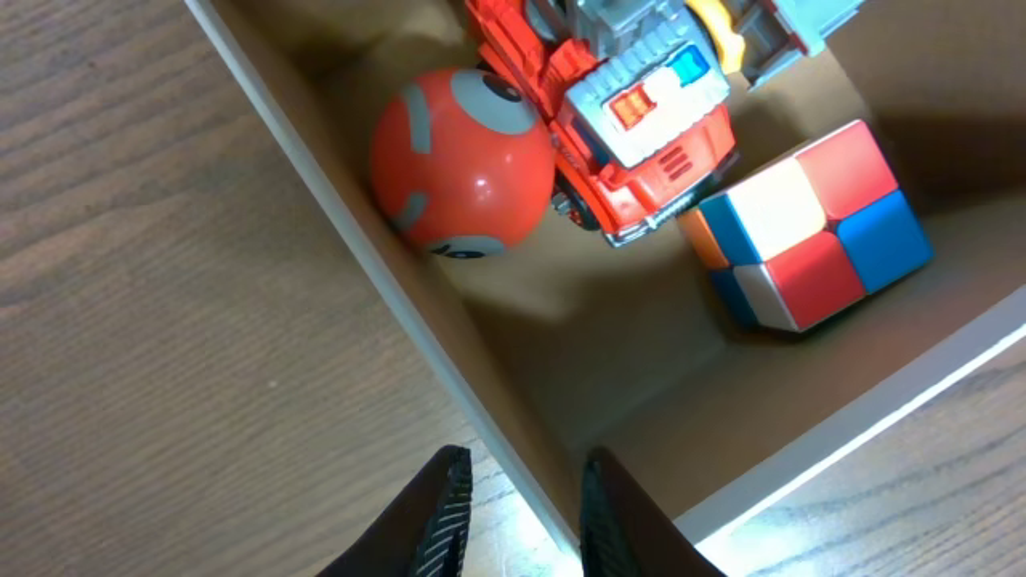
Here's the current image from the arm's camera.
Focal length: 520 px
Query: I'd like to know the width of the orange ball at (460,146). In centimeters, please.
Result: roughly 5.3 centimeters
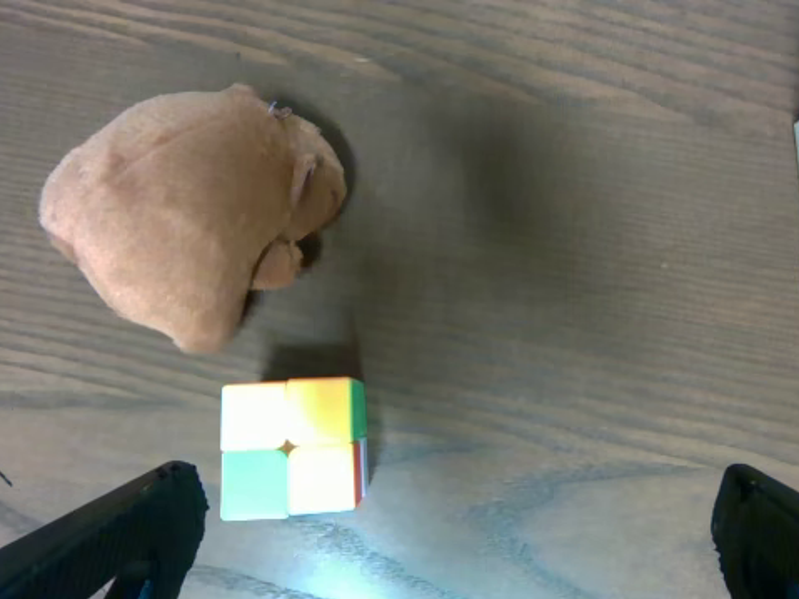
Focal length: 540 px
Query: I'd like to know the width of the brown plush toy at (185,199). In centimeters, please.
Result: roughly 9.8 centimeters
